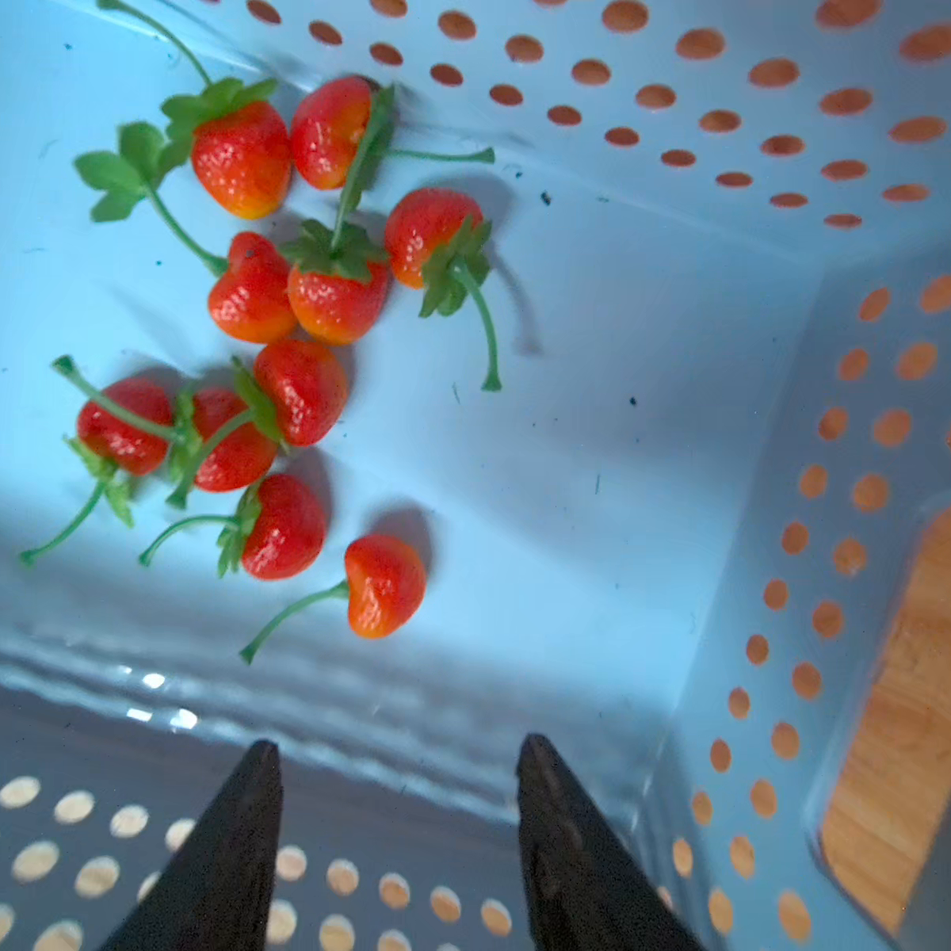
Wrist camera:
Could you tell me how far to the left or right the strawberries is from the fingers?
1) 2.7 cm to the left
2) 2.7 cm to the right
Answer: 1) 2.7 cm to the left
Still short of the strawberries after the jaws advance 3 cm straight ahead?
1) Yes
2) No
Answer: 1) Yes
